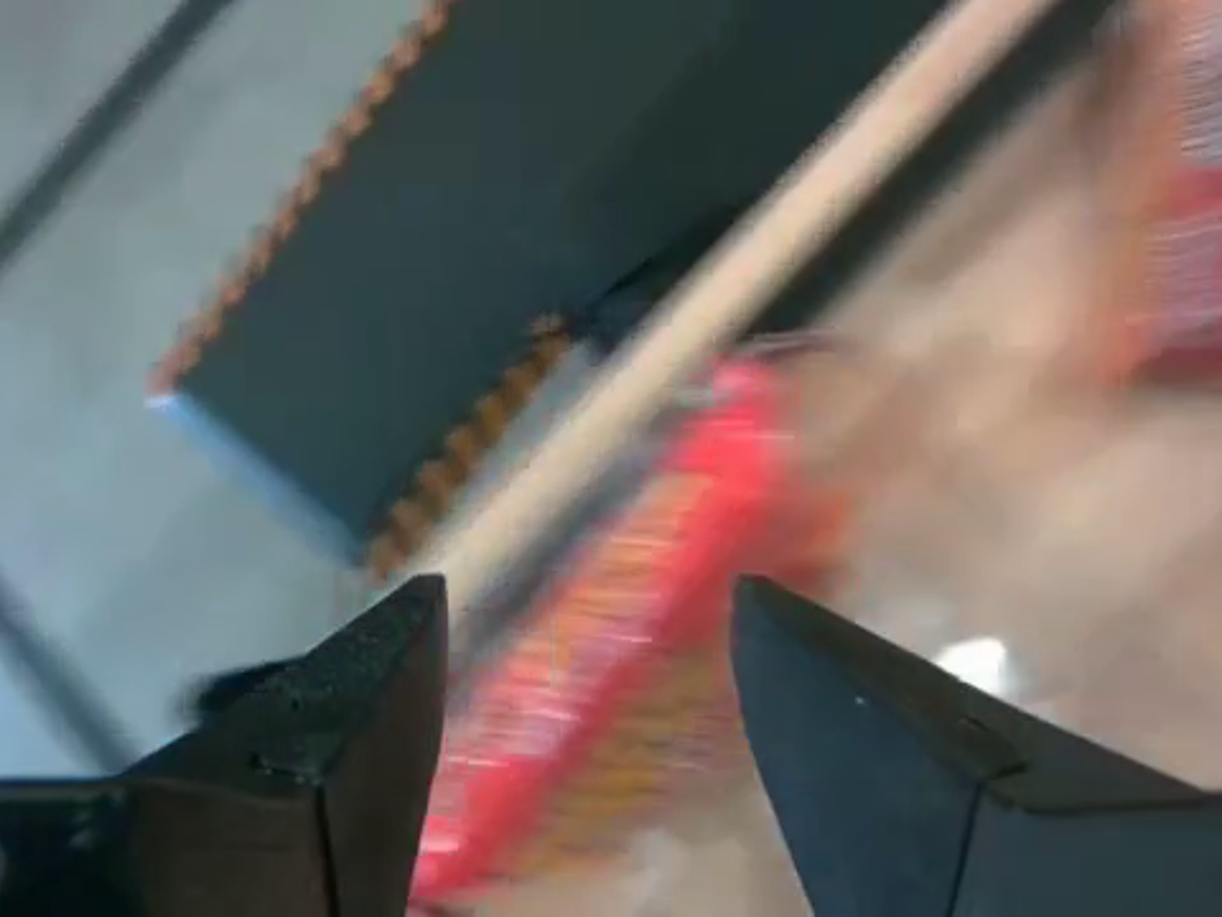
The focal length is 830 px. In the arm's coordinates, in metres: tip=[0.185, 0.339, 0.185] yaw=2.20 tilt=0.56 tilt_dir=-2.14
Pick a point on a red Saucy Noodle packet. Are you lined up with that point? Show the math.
Red Saucy Noodle packet: at (1218, 143)
Where the gripper would land: (638, 608)
Error right in the picture ≈ 0.163 m
Error up in the picture ≈ 0.130 m
Picture right, in the arm's axes = (cos(yaw), sin(yaw)) = (cos(2.20), sin(2.20)) = (-0.589, 0.808)
Picture up, in the arm's axes = (-sin(yaw), cos(yaw)) = (-0.808, -0.589)
Move = error right · picture right + error up · picture up = 0.163 · (-0.589, 0.808) + 0.130 · (-0.808, -0.589) = (-0.201, 0.055) m
Goal = tip + move = (0.185, 0.339) + (-0.201, 0.055) = (-0.016, 0.394) m
Length of the move = √((-0.201)² + 0.055²) = 0.208 m
Lined up (within 0.02 m)? 0.208 ≥ 0.02, so no
